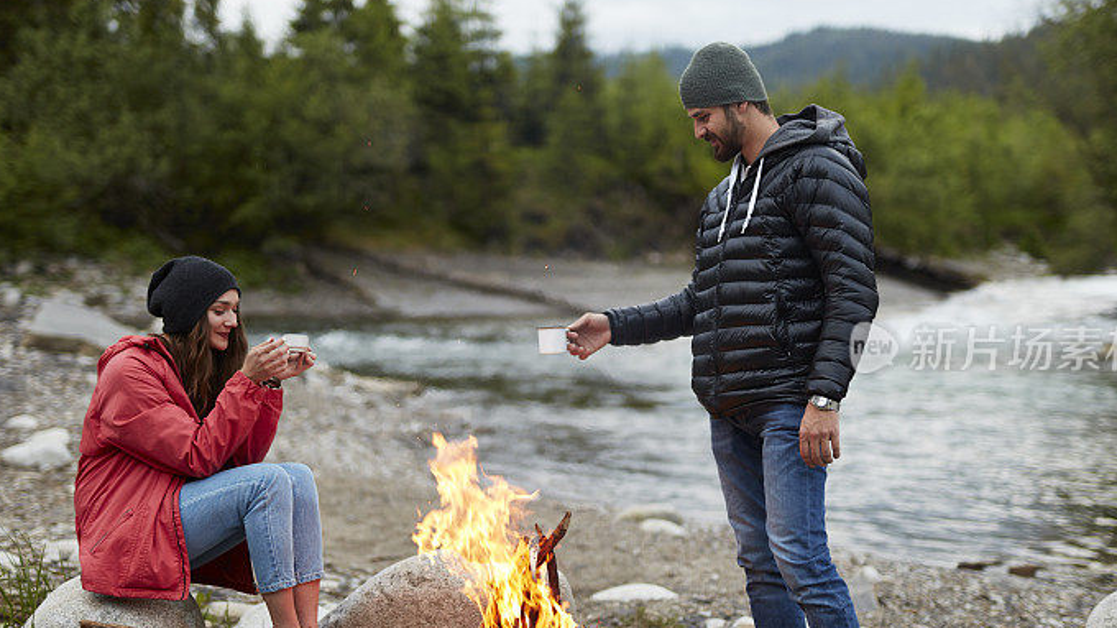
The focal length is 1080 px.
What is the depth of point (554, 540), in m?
4.172
